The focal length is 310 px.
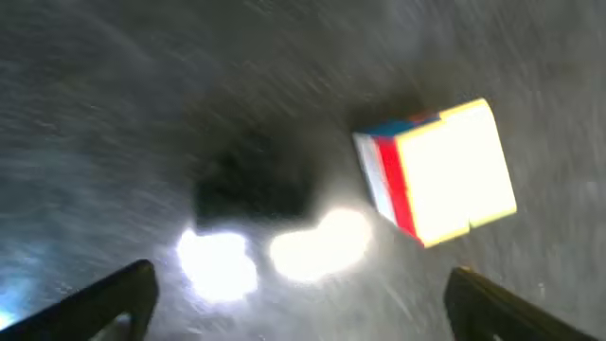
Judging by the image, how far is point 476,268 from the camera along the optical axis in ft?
0.657

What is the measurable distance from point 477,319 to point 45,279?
20.4 cm

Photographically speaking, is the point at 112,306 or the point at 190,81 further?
the point at 190,81

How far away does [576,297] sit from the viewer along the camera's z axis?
0.695 ft

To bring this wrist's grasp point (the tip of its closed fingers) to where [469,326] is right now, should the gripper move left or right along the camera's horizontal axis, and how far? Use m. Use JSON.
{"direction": "right", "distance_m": 0.046}

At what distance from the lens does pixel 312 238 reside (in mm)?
185

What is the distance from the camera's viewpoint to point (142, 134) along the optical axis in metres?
0.169

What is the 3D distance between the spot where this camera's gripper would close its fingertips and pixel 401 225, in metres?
0.077

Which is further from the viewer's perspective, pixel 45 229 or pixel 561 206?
pixel 561 206

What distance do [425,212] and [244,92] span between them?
0.375 ft

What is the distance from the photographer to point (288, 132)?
7.07 inches

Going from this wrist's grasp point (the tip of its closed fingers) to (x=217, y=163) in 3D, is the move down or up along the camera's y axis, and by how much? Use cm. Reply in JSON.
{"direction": "up", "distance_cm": 3.6}

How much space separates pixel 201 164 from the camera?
0.174 m

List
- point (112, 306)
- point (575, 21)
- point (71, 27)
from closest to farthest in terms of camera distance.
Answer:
point (112, 306), point (71, 27), point (575, 21)

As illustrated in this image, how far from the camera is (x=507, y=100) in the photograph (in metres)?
0.197

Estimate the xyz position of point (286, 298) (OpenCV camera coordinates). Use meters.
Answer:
(-0.009, 0.075, 0.184)

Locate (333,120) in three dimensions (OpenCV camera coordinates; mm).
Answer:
(19, -31, 183)

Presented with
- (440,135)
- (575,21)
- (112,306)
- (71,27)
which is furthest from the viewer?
(575,21)

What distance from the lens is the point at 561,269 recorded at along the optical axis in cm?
20.9

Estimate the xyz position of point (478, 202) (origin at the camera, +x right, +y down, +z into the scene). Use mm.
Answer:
(82, 13, 142)

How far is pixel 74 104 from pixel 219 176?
8.5cm

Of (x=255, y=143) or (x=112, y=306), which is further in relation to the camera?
(x=255, y=143)

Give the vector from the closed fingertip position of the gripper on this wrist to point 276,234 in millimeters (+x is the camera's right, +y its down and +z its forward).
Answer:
(-15, 5, 82)

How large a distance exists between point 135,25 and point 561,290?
31.4 cm

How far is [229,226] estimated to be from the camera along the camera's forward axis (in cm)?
17.8

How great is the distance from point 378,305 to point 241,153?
0.125 metres

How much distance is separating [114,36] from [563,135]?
28.1 cm
